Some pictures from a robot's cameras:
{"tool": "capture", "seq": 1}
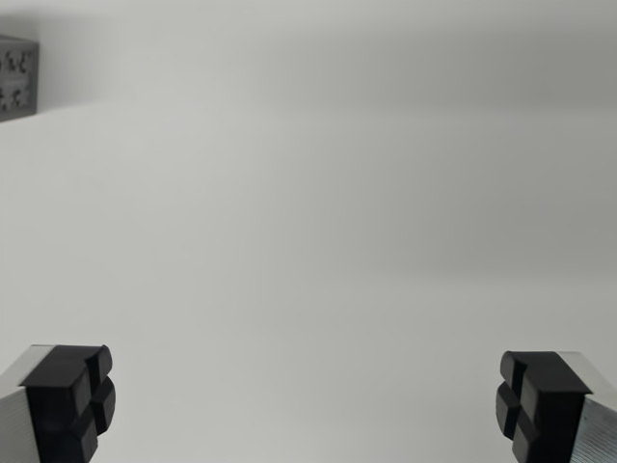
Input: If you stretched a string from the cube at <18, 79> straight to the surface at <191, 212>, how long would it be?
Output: I get 0.148 m.
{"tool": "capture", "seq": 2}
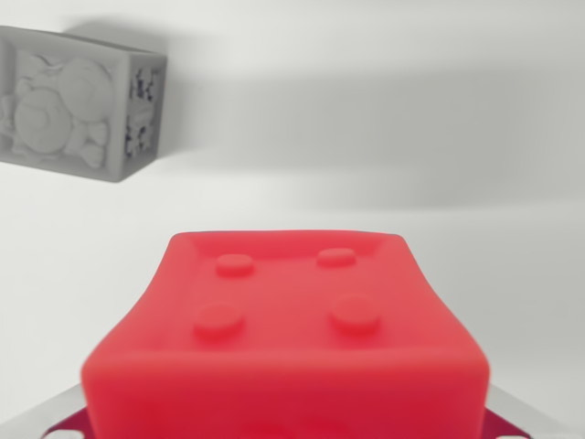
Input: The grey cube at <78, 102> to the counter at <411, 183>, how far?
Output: I'd say 0.162 m.
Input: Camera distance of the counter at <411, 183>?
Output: 0.246 m, roughly.
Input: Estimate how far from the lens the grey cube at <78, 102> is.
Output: Roughly 0.188 m from the viewpoint.
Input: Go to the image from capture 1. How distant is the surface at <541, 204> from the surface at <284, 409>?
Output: 0.282 m or so.
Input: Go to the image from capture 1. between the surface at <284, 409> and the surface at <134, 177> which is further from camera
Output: I think the surface at <284, 409>.
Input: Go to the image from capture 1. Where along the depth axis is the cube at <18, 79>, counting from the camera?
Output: Roughly 0.339 m from the viewpoint.
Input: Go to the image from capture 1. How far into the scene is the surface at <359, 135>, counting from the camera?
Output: 0.368 m or so.
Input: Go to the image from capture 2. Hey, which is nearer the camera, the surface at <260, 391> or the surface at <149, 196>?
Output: the surface at <260, 391>
